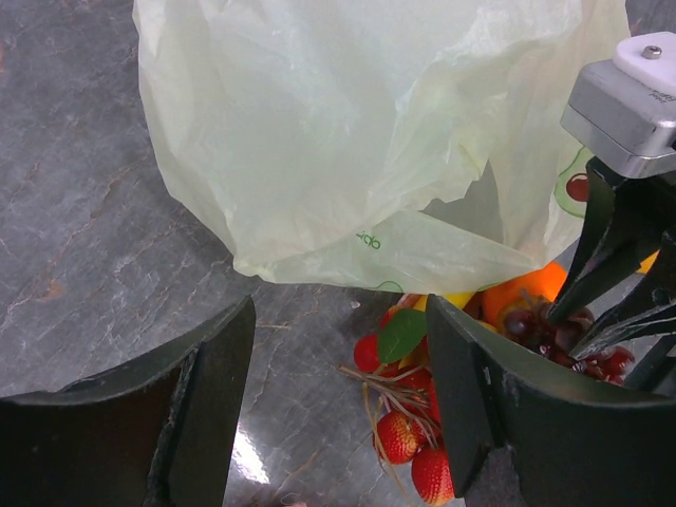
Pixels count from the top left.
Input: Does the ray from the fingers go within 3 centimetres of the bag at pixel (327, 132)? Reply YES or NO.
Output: YES
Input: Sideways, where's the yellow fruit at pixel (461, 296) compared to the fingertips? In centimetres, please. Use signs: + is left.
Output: -11.3
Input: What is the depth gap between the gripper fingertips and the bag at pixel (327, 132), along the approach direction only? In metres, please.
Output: 0.128
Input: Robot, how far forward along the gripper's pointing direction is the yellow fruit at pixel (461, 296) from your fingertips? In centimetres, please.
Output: 13.9
